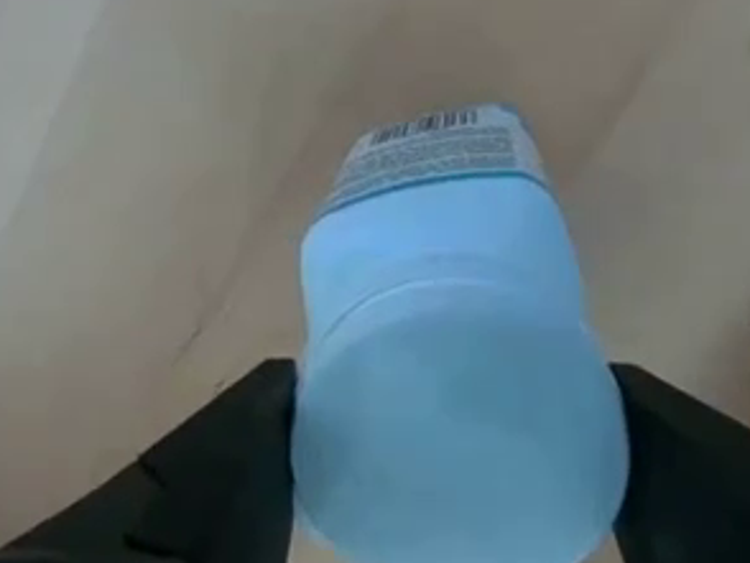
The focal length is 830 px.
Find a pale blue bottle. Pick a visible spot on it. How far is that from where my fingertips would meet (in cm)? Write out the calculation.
Where the fingertips would meet: pixel (458, 406), depth ≈ 11.0 cm
Pale blue bottle: pixel (457, 396), depth ≈ 9.0 cm
Ahead = object depth - fingertip depth = 9.0 - 11.0 = -2.0 cm
Right of the fingertips ≈ -0.2 cm
Down from the fingertips ≈ -0.4 cm
Total distance = √(ahead² + right² + down²) = √((-2.0)² + (-0.2)² + (-0.4)²) = 2.0 cm
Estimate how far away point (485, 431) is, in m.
0.09
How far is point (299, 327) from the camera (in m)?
0.18
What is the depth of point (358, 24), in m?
0.16
